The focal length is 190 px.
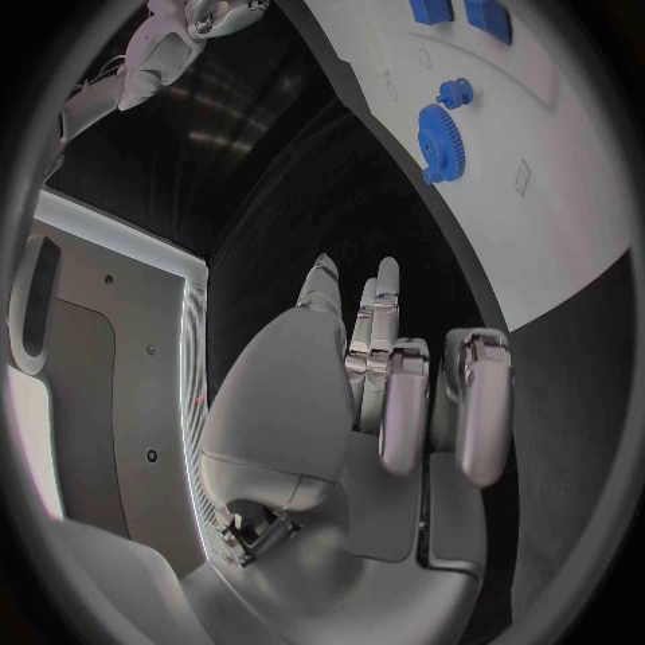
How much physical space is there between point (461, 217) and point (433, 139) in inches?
3.01

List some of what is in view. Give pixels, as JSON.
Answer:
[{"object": "gear", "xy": [437, 132]}]

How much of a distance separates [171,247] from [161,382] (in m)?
0.749

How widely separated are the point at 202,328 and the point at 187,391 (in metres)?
0.365

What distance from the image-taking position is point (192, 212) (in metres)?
0.901

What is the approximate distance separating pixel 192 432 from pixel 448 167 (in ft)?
4.654

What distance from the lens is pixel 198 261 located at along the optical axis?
1.173 m

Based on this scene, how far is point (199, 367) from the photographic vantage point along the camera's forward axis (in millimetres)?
1065

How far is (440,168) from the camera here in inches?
4.75

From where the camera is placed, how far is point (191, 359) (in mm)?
1035

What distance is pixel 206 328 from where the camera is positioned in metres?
1.148

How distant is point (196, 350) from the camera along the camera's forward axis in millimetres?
1073

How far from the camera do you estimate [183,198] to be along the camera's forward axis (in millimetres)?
797

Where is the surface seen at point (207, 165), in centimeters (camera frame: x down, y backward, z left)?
(-65.7, -71.1, 61.3)

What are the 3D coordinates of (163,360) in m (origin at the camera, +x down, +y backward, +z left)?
(0.190, -0.887, 1.021)
